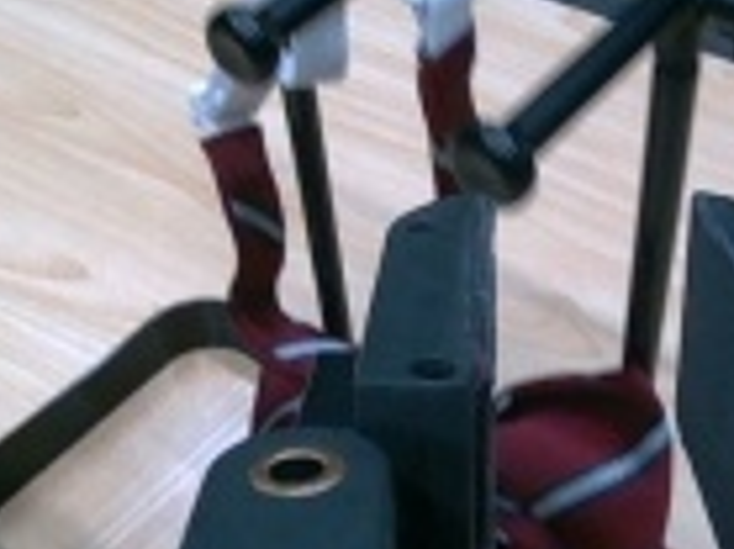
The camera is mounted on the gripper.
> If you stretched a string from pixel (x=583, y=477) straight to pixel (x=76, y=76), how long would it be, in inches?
Around 12.4 in, point to point.
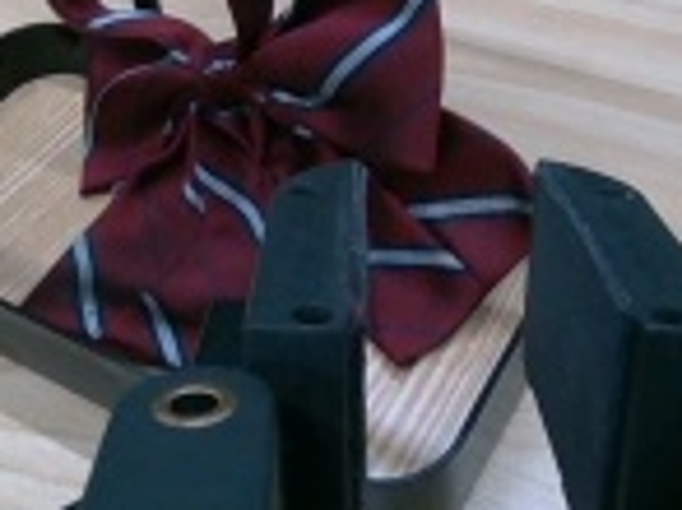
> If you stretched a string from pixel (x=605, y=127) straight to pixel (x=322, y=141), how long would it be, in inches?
Around 4.3 in, point to point.
